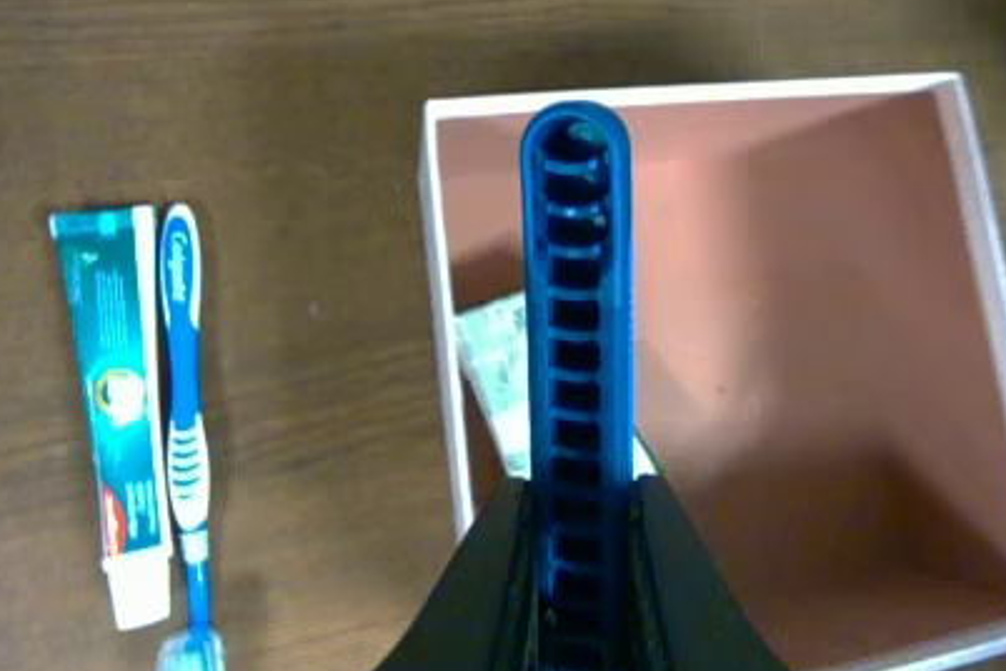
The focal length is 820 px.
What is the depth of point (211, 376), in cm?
30.7
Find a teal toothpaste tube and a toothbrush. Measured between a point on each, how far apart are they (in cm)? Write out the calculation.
Teal toothpaste tube: pixel (101, 239), depth ≈ 30.0 cm
Toothbrush: pixel (196, 644), depth ≈ 27.8 cm
Difference across the image ≈ 14.7 cm
Depth difference = 30.0 - 27.8 = 2.2 cm
Total distance = √(difference across the image² + depth difference²) = √(14.7² + 2.2²) = 14.9 cm
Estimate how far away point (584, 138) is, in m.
0.084
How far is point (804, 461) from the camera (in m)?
0.349
